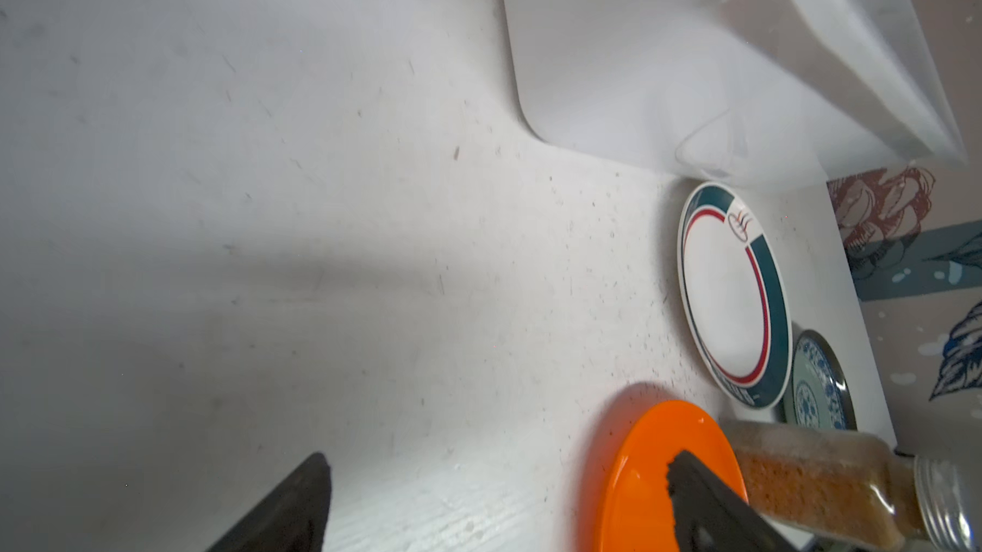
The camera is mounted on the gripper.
<question>If an object at the centre and the small amber bottle at (828,481) were listed from left to right, would the small amber bottle at (828,481) be listed before or after the centre object?</question>
<answer>after</answer>
<question>With pixel x increasing to the right, is the small amber bottle at (828,481)'s x-coordinate minus the image centre's x positive or negative?</question>
<answer>positive</answer>
